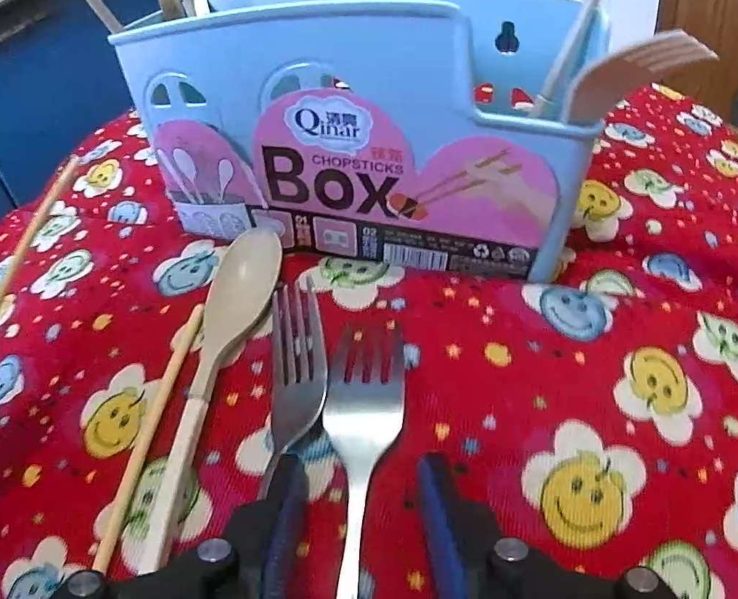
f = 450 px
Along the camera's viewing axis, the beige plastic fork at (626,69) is 0.100 m out.
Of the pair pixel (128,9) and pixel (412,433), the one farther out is pixel (128,9).
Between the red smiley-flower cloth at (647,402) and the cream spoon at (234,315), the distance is 0.149 m.
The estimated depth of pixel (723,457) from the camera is 0.109 m.
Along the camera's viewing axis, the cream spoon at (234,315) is 0.156 m out.
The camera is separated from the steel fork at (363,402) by 0.129 m.
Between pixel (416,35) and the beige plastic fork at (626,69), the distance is 0.061 m.
